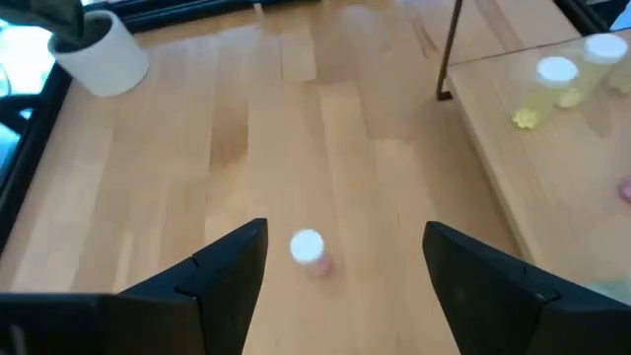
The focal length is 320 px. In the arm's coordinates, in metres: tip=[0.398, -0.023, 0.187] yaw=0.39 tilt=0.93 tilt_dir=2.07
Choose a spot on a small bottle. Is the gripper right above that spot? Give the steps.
Small bottle: at (557, 70)
Going straight down, the gripper lands at: (364, 325)
Offset right in the image: about 0.159 m
Offset up in the image: about 0.154 m
Image right, in the arm's axes = (cos(yaw), sin(yaw)) = (cos(0.39), sin(0.39)) = (0.925, 0.380)
Image up, in the arm's axes = (-sin(yaw), cos(yaw)) = (-0.380, 0.925)
Move = offset right * image right + offset up * image up = 0.159 * (0.925, 0.380) + 0.154 * (-0.380, 0.925) = (0.089, 0.203) m
New position = tip + move = (0.398, -0.023) + (0.089, 0.203) = (0.487, 0.180) m
Distance to move = sqrt(0.089^2 + 0.203^2) = 0.222 m
Lined up (within 0.02 m)? 0.222 >= 0.02, so no
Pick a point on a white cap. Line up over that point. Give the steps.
White cap: at (308, 243)
Going straight down, the gripper lands at: (364, 325)
Offset right in the image: about -0.038 m
Offset up in the image: about 0.051 m
Image right, in the arm's axes = (cos(yaw), sin(yaw)) = (cos(0.39), sin(0.39)) = (0.925, 0.380)
Image up, in the arm's axes = (-sin(yaw), cos(yaw)) = (-0.380, 0.925)
Move = offset right * image right + offset up * image up = -0.038 * (0.925, 0.380) + 0.051 * (-0.380, 0.925) = (-0.055, 0.033) m
New position = tip + move = (0.398, -0.023) + (-0.055, 0.033) = (0.343, 0.010) m
Distance to move = sqrt((-0.055)^2 + 0.033^2) = 0.064 m
Lined up before moving (within 0.02 m)? 0.064 >= 0.02, so no
